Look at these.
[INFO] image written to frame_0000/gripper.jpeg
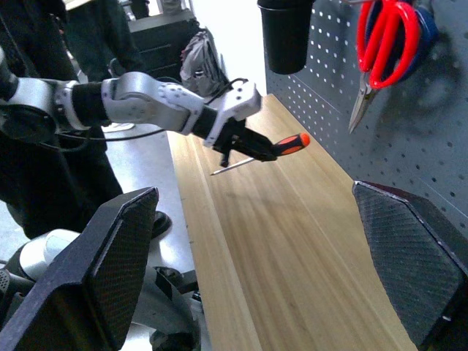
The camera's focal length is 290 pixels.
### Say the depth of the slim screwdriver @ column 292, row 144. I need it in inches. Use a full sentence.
In camera coordinates, the slim screwdriver @ column 292, row 144 has a depth of 18.0 inches.

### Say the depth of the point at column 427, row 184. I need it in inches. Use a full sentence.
The depth of the point at column 427, row 184 is 13.3 inches.

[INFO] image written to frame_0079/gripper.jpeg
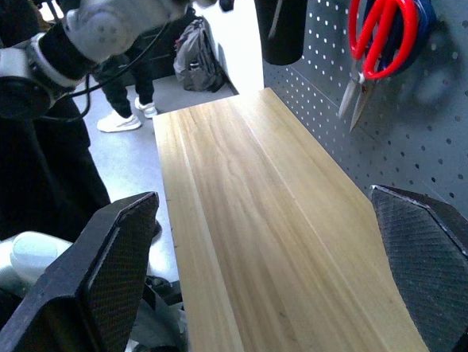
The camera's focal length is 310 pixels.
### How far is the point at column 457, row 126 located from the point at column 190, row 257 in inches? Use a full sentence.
Measured in 3D, the distance from the point at column 457, row 126 to the point at column 190, row 257 is 13.2 inches.

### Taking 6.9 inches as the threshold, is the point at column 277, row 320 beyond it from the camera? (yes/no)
yes

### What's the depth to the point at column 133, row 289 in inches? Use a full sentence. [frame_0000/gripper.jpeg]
The point at column 133, row 289 sits 3.0 inches from the camera.

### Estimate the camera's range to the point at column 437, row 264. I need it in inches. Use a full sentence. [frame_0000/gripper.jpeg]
The estimated depth of the point at column 437, row 264 from the camera is 2.5 inches.

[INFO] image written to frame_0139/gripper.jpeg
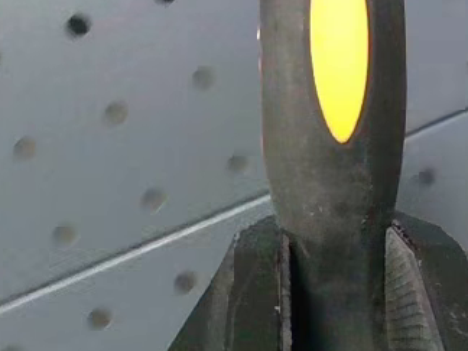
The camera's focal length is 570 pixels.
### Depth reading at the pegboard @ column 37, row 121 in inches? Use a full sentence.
The pegboard @ column 37, row 121 has a depth from the camera of 5.8 inches.

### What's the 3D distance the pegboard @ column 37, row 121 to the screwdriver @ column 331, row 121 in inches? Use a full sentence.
The straight-line distance between the pegboard @ column 37, row 121 and the screwdriver @ column 331, row 121 is 3.6 inches.

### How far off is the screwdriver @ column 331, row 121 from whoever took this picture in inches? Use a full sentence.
The screwdriver @ column 331, row 121 sits 3.3 inches from the camera.

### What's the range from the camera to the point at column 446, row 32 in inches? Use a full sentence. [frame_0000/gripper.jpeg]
The estimated depth of the point at column 446, row 32 from the camera is 9.8 inches.

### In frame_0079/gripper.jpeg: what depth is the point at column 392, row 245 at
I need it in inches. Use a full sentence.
From where the picture was taken, the point at column 392, row 245 is about 3.5 inches away.

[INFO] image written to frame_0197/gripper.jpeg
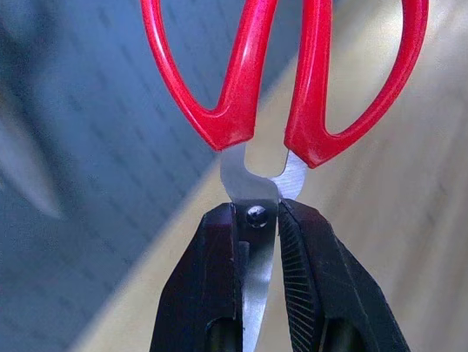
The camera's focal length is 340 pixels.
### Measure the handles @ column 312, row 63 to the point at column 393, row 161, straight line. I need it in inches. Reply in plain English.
Straight-line distance, the handles @ column 312, row 63 to the point at column 393, row 161: 7.9 inches.

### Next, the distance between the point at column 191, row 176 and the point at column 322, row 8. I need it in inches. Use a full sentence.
The real-world distance between the point at column 191, row 176 and the point at column 322, row 8 is approximately 8.8 inches.

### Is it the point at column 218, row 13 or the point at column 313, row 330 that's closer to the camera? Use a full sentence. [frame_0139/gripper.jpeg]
Between the point at column 218, row 13 and the point at column 313, row 330, the lens is nearest to the point at column 313, row 330.

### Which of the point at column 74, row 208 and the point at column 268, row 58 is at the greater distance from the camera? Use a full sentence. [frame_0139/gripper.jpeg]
Of the point at column 74, row 208 and the point at column 268, row 58, the one with the larger depth is the point at column 74, row 208.

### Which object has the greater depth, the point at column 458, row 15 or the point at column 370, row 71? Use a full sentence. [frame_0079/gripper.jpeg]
Between the point at column 458, row 15 and the point at column 370, row 71, the more distant from the lens is the point at column 370, row 71.

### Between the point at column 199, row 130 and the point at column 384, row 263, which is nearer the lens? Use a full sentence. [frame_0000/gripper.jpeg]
Of the point at column 199, row 130 and the point at column 384, row 263, the one nearer the lens is the point at column 384, row 263.

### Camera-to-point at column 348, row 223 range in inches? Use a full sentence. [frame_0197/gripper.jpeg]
Relative to the camera, the point at column 348, row 223 sits at a depth of 9.8 inches.

